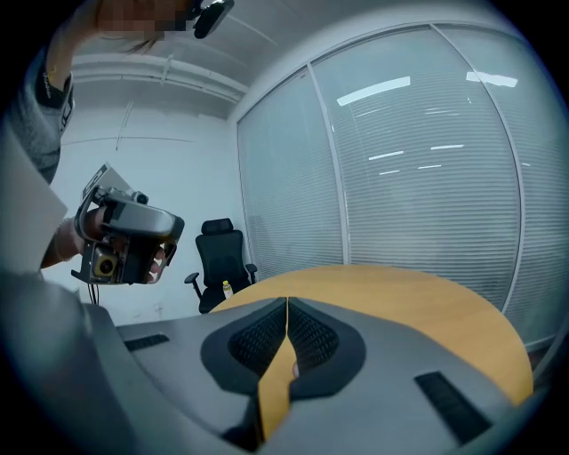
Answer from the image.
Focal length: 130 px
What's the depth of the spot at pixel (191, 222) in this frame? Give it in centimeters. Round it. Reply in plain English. The z-distance from the camera to the spot at pixel (191, 222) is 125 centimeters.
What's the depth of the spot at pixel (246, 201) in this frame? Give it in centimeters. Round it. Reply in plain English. The z-distance from the camera to the spot at pixel (246, 201) is 139 centimeters.
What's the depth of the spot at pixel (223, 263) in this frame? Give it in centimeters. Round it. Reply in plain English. The z-distance from the camera to the spot at pixel (223, 263) is 133 centimeters.
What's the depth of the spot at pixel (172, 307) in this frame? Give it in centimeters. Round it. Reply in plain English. The z-distance from the camera to the spot at pixel (172, 307) is 105 centimeters.
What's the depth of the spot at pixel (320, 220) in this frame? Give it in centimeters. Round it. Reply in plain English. The z-distance from the camera to the spot at pixel (320, 220) is 90 centimeters.
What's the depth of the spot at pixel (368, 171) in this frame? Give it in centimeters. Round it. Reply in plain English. The z-distance from the camera to the spot at pixel (368, 171) is 66 centimeters.
